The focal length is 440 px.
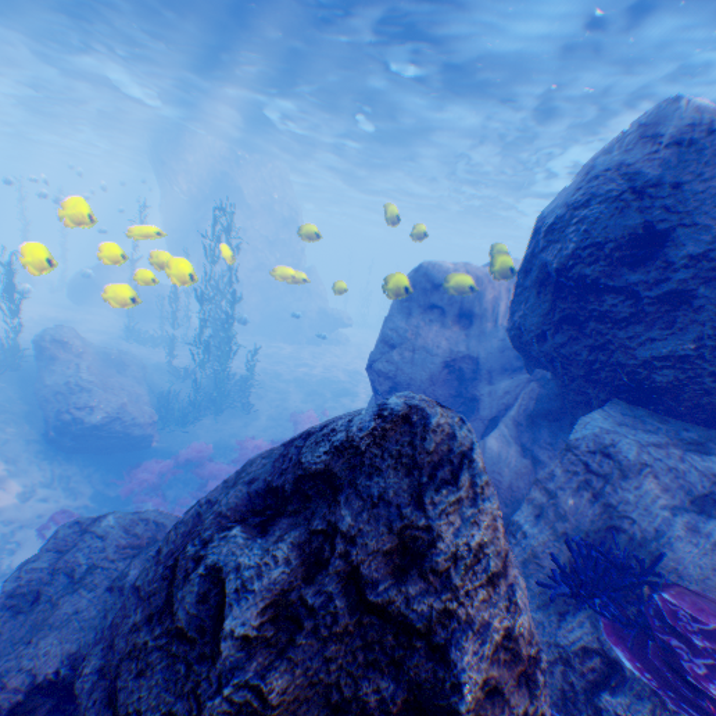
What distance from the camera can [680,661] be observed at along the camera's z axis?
3223 mm

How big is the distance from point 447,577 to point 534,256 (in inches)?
230

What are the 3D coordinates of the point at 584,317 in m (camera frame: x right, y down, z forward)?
(3.06, -0.52, 6.05)

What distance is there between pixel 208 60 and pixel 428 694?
2169 cm

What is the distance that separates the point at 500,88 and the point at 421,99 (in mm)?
3344

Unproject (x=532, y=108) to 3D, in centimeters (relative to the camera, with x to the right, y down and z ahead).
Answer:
(644, -911, 1720)

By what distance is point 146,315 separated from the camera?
3065 centimetres

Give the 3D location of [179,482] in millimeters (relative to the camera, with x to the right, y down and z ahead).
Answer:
(-6072, 4281, 14815)

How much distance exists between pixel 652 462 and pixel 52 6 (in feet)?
72.3

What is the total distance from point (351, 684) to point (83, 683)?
7.10 feet

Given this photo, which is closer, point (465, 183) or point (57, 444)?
point (57, 444)

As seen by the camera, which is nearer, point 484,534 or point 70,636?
point 484,534

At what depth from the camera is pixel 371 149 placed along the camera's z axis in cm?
2642

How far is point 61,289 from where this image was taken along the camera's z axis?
37.6 metres

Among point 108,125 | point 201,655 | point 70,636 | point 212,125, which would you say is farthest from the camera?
point 108,125

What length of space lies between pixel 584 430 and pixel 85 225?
919cm

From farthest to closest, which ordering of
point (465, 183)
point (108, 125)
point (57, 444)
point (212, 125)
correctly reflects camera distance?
1. point (108, 125)
2. point (465, 183)
3. point (212, 125)
4. point (57, 444)

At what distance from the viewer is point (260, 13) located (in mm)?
14085

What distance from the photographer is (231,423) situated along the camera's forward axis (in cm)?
1922

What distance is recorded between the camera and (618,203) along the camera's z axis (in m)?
5.50

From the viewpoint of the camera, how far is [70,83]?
24531 millimetres

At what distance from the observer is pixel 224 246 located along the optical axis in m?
10.7

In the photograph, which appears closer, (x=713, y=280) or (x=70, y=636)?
(x=70, y=636)
